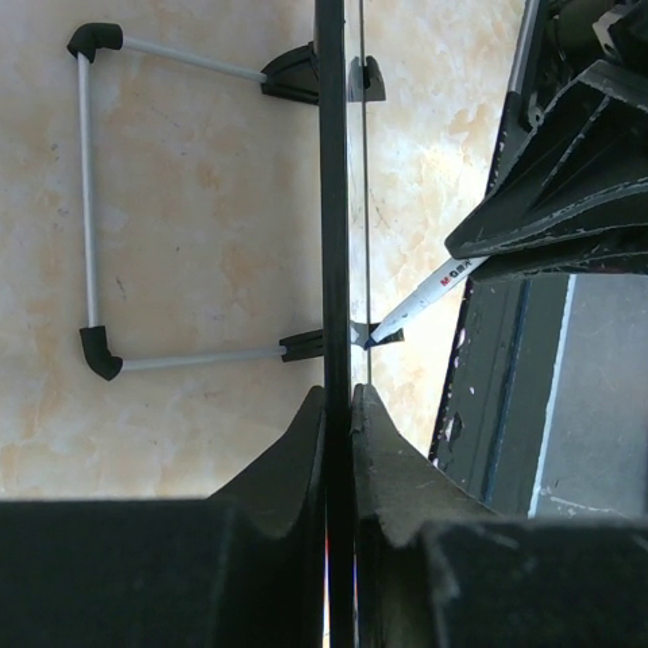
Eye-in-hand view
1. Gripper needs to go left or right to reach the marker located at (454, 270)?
right
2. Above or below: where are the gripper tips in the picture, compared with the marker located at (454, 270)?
below
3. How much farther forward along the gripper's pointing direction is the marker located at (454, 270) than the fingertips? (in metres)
0.091
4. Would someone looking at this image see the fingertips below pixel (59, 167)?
yes
